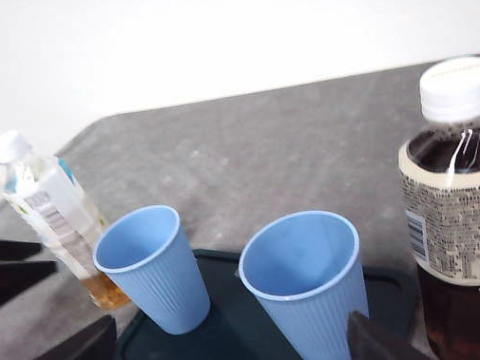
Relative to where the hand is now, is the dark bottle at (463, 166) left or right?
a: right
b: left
a
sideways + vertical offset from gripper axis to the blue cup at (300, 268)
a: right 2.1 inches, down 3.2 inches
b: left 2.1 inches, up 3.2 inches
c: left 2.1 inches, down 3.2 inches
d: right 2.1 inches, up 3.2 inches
a
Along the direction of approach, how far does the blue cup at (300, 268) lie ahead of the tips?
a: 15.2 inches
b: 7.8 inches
b
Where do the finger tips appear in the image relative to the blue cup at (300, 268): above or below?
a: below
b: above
a
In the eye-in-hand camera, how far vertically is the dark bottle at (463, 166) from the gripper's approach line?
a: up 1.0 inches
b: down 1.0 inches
a
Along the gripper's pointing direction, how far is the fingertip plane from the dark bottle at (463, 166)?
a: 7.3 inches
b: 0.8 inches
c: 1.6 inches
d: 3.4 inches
d
